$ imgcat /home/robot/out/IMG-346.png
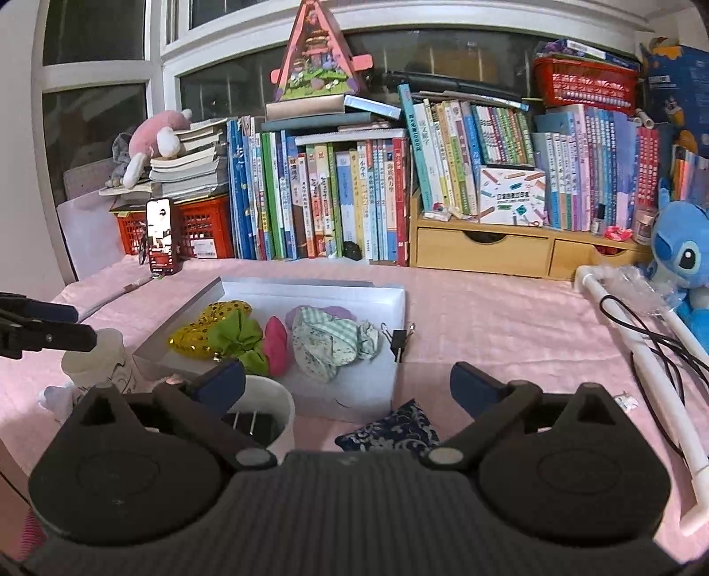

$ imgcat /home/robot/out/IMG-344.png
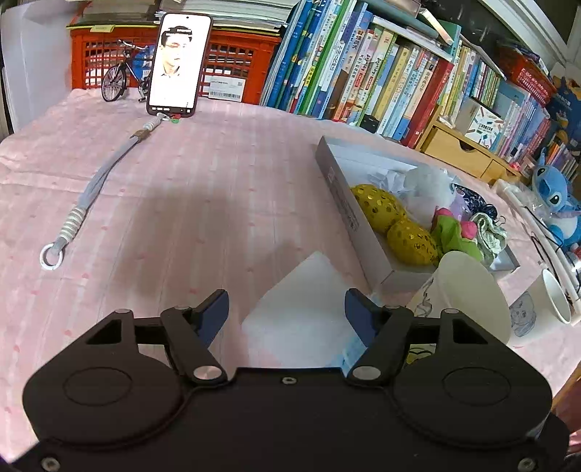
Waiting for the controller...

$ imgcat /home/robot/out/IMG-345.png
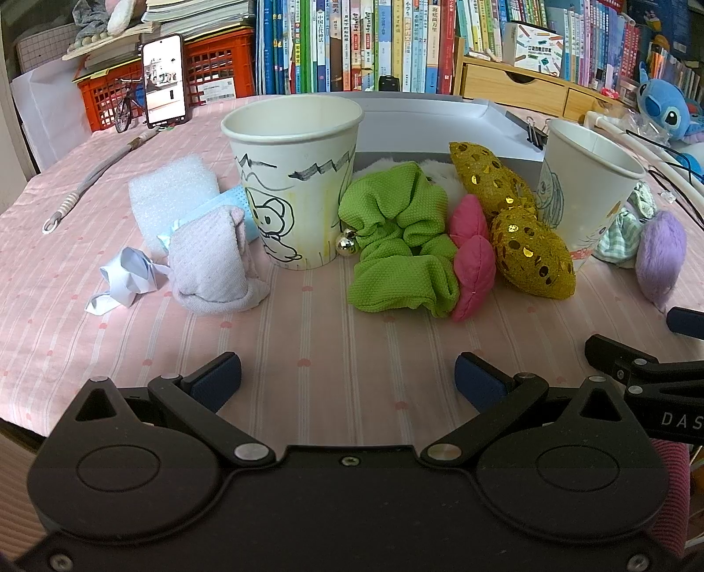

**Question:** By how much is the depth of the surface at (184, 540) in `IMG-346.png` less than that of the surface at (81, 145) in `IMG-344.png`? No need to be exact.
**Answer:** 22 centimetres

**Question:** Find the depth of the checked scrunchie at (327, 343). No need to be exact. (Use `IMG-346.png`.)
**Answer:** 32 centimetres

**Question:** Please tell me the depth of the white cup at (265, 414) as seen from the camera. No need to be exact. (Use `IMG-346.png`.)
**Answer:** 21 centimetres

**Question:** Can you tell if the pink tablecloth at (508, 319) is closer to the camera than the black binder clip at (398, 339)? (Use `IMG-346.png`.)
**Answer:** No

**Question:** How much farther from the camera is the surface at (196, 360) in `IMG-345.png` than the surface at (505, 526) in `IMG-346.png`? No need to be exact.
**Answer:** 12 centimetres

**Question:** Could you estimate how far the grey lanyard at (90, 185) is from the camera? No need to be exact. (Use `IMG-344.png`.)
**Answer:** 21 centimetres

